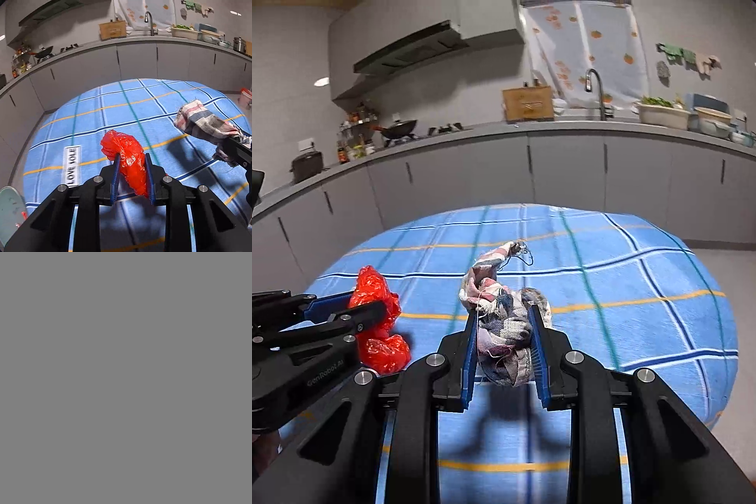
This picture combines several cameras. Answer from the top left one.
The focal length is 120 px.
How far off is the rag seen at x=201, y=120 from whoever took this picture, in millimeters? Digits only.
121
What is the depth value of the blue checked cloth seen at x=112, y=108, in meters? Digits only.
0.32
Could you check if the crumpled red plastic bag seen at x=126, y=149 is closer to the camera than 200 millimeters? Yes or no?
yes
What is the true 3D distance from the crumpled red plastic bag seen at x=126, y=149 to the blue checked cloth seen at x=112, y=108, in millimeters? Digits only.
220
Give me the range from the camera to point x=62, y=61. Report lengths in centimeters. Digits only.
109
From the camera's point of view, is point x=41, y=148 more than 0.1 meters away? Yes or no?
yes
